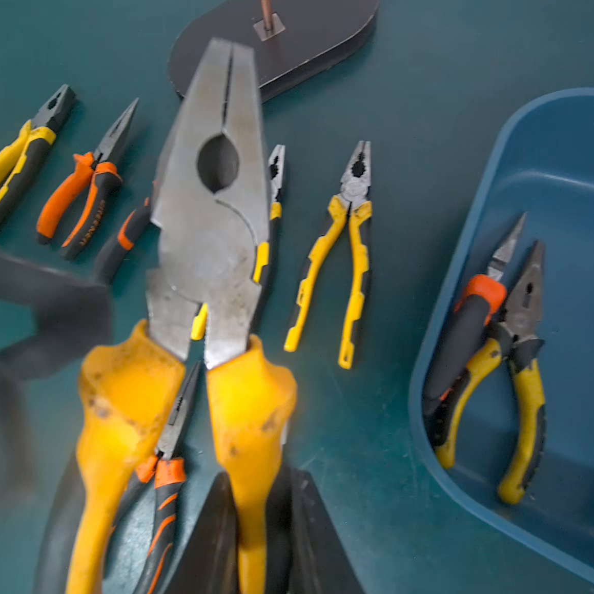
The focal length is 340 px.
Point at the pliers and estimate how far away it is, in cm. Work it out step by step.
Pixel: (17, 163)
Opposite edges: (5, 147), (38, 171)
Apparent size = √((38 - 5)² + (171 - 147)²) = 41 px
Real size ≈ 4.6 cm
Depth = focal length × real size / apparent size = 340 × 4.6 / 41 = 38.1 cm
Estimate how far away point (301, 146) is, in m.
0.33
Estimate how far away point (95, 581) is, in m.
0.08
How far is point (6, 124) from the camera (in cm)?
41.6
